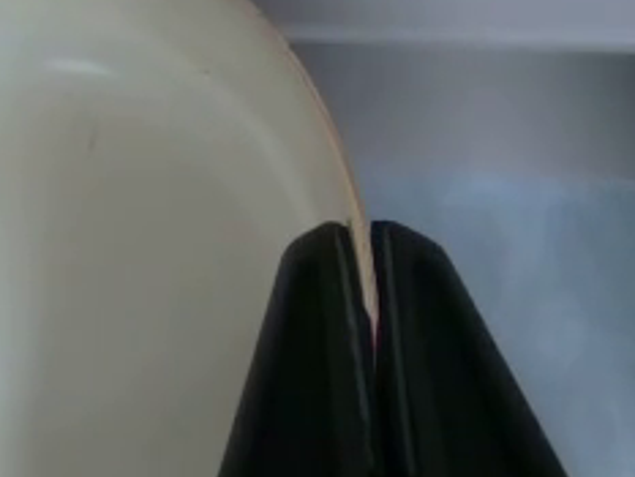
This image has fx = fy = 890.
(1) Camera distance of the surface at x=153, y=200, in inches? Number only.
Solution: 6.4
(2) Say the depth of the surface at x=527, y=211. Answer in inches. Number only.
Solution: 32.9
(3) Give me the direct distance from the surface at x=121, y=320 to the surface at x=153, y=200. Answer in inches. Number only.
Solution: 0.9
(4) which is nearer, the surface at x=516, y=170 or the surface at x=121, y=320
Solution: surface at x=121, y=320
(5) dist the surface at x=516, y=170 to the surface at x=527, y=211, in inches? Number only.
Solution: 4.1
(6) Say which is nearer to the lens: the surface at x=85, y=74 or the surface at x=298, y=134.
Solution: surface at x=298, y=134
